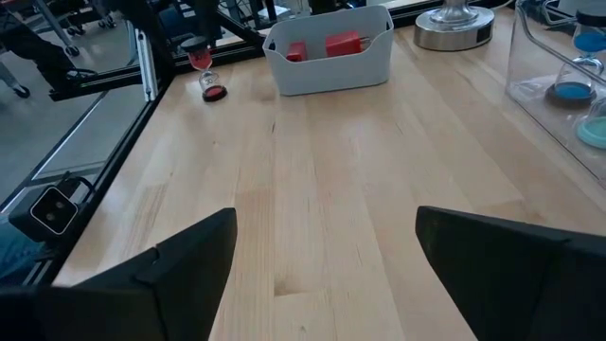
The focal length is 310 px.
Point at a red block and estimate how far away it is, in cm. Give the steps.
Pixel: (344, 44)
Edges: (326, 46), (360, 41)
Span in pixels = √((360 − 326)² + (46 − 41)²) = 34 px
Actual span ≈ 5.3 cm
Distance = focal length × actual span ÷ span in pixels = 310 × 5.3 ÷ 34 = 48.3 cm
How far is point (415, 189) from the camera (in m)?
0.310
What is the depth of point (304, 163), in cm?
37.4
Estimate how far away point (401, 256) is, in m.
0.260
